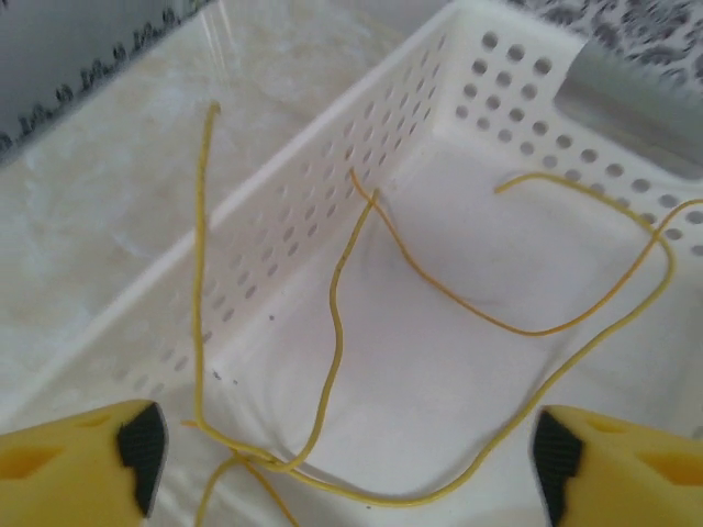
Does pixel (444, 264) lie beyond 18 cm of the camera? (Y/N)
Y
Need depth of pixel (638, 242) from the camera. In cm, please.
approx. 23.4 cm
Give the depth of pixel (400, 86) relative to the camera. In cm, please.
approx. 20.7 cm
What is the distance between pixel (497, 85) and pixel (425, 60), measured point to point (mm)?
approx. 46 mm
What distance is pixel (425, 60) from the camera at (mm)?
approx. 215 mm
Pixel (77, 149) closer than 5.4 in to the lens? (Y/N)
N
